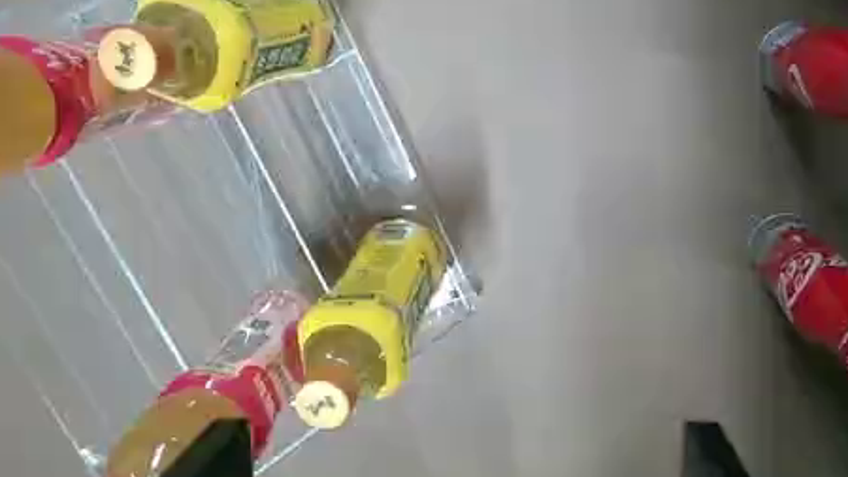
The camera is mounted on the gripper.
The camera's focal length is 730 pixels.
measured fingertip distance to the bottle at x=358, y=334 (inches) = 10.5
